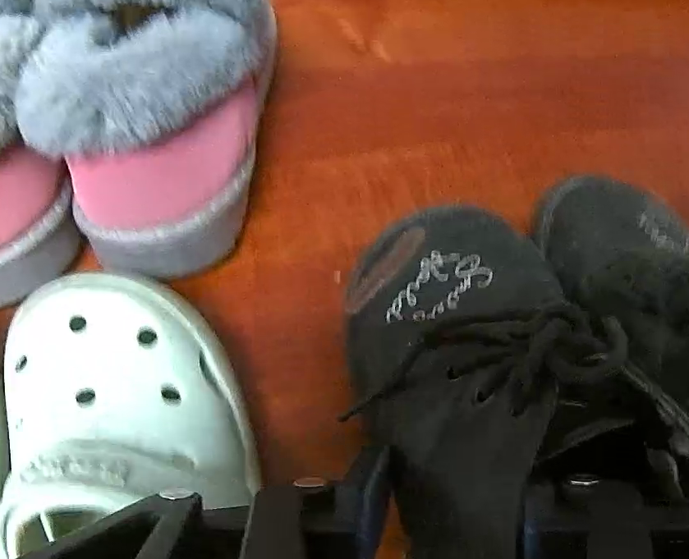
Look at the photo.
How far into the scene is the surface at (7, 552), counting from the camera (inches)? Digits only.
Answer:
5.2
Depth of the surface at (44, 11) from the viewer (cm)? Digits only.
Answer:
18.7
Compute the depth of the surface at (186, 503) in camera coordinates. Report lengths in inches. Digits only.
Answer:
3.7
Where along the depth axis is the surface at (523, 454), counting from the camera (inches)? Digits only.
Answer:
4.6
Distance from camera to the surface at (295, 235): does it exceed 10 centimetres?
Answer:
Yes.
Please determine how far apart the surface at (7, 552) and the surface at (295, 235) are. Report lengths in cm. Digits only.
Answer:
16.5
